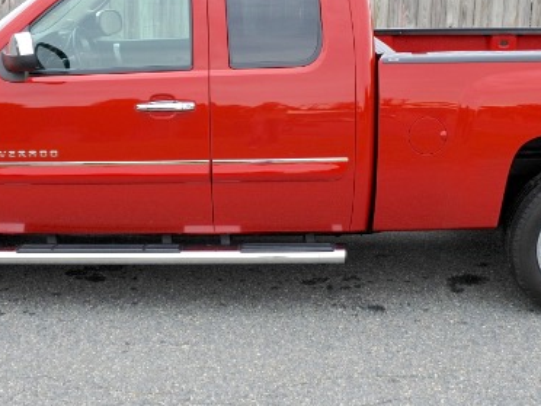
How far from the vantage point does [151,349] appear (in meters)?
4.13

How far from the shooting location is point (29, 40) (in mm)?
4186

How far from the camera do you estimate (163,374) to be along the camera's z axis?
3882mm

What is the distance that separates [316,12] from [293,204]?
1009 millimetres

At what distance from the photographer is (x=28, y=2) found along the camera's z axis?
444 centimetres

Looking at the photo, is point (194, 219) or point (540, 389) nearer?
point (540, 389)

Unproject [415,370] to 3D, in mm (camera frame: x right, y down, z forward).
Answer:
(664, 764, 3925)

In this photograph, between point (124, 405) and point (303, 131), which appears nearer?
point (124, 405)

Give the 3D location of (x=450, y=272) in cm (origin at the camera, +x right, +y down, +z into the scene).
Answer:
(110, 42, 519)

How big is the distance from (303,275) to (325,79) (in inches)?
54.7

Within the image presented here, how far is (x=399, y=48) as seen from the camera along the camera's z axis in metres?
6.22

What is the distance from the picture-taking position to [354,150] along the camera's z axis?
432cm

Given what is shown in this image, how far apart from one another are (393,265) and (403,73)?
152 centimetres

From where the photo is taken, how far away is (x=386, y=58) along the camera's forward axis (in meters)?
4.25

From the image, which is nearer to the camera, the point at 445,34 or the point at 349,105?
the point at 349,105

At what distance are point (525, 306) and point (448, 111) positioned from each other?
47.6 inches

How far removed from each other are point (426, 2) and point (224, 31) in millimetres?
5054

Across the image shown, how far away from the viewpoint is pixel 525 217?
4396mm

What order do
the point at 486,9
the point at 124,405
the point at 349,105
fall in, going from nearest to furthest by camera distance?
1. the point at 124,405
2. the point at 349,105
3. the point at 486,9

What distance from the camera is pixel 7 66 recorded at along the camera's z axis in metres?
4.24

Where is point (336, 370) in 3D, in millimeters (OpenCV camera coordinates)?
(303, 763, 3919)

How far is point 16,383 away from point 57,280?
1.33 meters

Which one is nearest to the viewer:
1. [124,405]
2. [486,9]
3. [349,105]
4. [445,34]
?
[124,405]
